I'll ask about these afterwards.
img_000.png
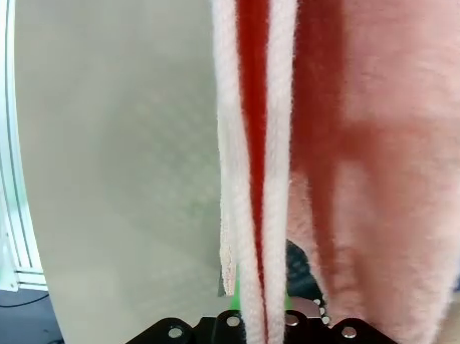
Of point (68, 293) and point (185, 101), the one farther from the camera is point (68, 293).
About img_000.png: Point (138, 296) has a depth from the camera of 57.4 cm.
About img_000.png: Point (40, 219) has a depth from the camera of 52.5 cm.
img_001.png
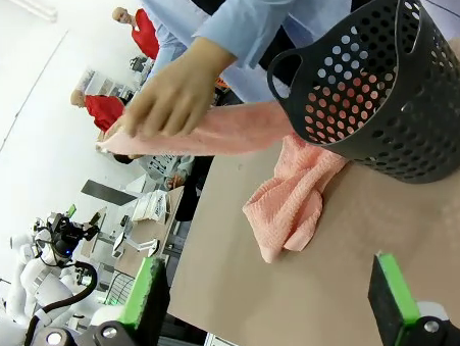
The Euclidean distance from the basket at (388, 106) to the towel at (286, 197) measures 44.0 cm.
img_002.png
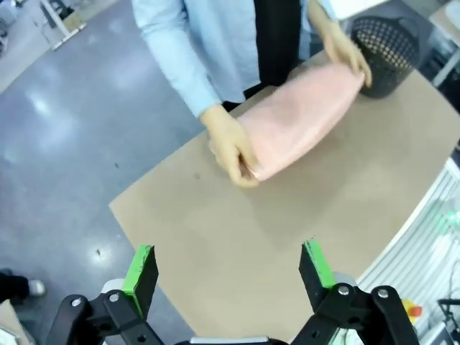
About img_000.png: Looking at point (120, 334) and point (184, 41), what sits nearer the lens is point (184, 41).
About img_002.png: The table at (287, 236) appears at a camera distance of 64.4 cm.
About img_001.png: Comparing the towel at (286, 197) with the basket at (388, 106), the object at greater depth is the towel.
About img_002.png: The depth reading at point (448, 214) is 74.9 cm.
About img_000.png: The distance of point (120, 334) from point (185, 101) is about 42.9 cm.
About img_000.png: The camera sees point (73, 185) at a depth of 51.3 cm.
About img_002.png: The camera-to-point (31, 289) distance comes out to 131.3 cm.
